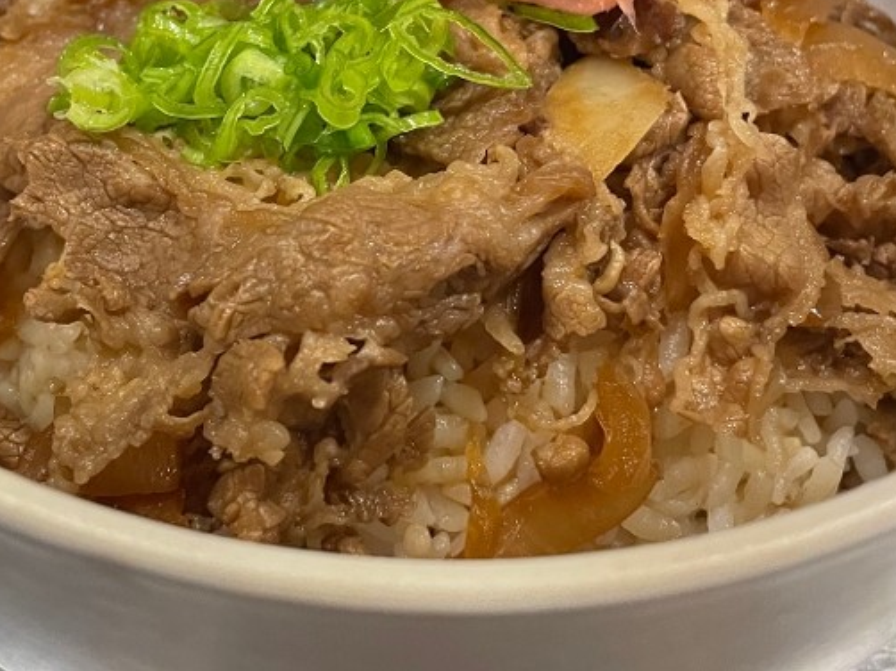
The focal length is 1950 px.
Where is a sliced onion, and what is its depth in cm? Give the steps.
Pixel: (575, 497)
Opposite edges: (466, 557), (650, 429)
Span in pixels = sqrt((650 - 466)**2 + (557 - 429)**2) = 224 px
Real span ~ 2.7 cm
Distance = focal length * real span / span in pixels = 1950 * 2.7 / 224 = 23.5 cm
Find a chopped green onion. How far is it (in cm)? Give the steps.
Pixel: (284, 70)
Opposite edges: (56, 95), (506, 49)
Span in pixels = sqrt((506 - 56)**2 + (95 - 49)**2) = 452 px
Real span ~ 5.6 cm
Distance = focal length * real span / span in pixels = 1950 * 5.6 / 452 = 24.2 cm
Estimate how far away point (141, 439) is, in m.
0.218
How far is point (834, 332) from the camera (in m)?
0.246
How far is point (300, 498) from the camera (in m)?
0.221
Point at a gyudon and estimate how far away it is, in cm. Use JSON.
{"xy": [400, 163], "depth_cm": 24.5}
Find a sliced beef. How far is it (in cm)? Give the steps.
Pixel: (277, 252)
Opposite edges: (15, 209), (545, 241)
Span in pixels = sqrt((545 - 15)**2 + (241 - 209)**2) = 531 px
Real span ~ 6.2 cm
Distance = focal length * real span / span in pixels = 1950 * 6.2 / 531 = 22.8 cm
